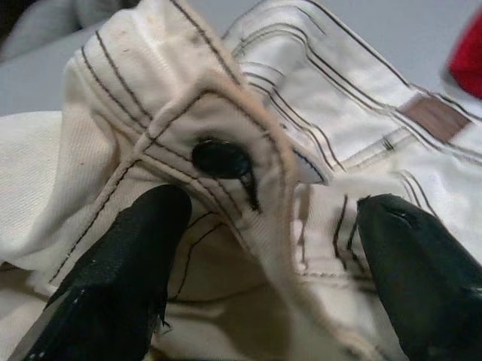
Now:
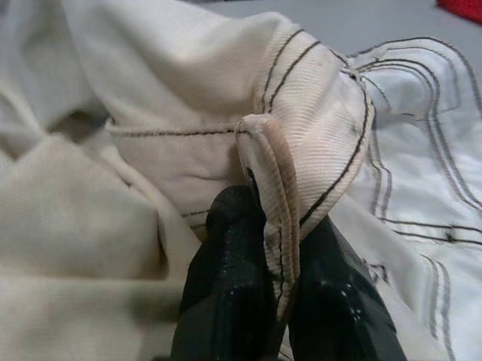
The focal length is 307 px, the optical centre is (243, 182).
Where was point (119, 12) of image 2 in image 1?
out of view
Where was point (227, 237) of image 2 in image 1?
on the gripper
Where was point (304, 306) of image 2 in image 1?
on the gripper
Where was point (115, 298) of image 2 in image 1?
out of view
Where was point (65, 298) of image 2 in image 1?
out of view
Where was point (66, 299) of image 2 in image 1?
out of view
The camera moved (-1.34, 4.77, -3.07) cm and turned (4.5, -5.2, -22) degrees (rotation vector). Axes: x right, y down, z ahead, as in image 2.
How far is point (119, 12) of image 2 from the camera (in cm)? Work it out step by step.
Match in image 1: out of view, so can't triangulate
Estimated depth ≈ 10.0 cm
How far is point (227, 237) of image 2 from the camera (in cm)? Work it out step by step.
Match in image 1: it moves with the camera, so can't triangulate
Estimated depth ≈ 6.1 cm
